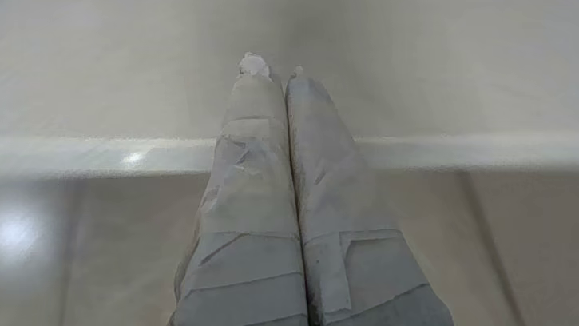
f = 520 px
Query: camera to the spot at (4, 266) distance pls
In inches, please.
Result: About 44 inches from the camera.
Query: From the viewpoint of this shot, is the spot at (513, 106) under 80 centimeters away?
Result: Yep
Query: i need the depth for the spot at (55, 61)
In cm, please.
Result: Approximately 39 centimeters.
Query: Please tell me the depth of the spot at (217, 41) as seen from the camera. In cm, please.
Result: 43 centimeters or so.
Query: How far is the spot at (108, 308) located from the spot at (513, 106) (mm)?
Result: 1007 millimeters
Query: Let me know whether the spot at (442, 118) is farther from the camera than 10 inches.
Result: Yep
